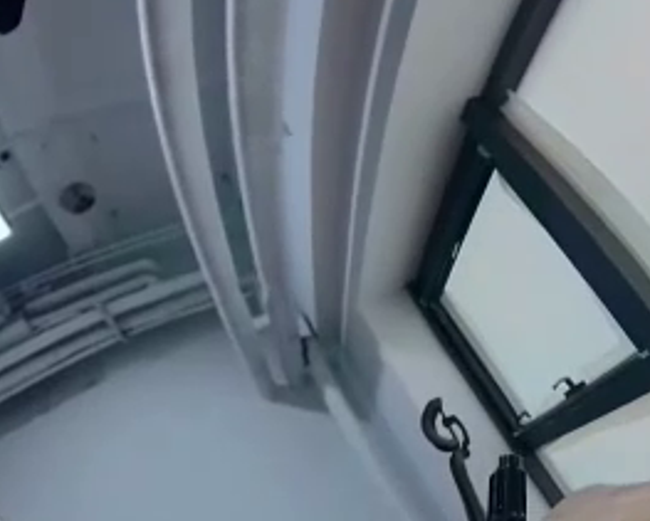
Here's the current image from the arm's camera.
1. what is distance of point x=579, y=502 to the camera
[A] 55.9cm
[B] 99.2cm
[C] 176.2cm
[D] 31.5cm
[A]
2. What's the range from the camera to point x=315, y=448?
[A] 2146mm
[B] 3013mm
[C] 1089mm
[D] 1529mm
[A]
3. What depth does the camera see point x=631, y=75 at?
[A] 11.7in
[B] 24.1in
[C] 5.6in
[B]
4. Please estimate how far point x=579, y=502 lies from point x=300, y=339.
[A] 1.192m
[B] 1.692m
[B]
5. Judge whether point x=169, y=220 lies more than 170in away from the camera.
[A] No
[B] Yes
[A]
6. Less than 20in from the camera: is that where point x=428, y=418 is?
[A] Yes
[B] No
[B]
